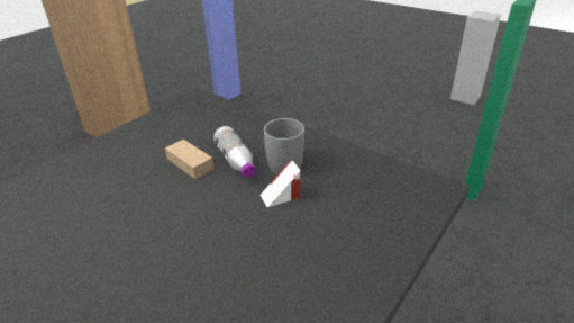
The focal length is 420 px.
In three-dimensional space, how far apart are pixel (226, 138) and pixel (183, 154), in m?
0.101

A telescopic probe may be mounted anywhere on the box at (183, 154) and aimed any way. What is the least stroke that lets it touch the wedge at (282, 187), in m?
0.144

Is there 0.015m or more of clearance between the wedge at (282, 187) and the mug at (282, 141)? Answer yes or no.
Yes.

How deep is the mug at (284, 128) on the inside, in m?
0.093

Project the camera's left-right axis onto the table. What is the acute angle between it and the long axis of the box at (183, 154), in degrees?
45

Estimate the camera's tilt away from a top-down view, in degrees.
54

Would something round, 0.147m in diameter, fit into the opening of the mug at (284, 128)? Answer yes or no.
No.

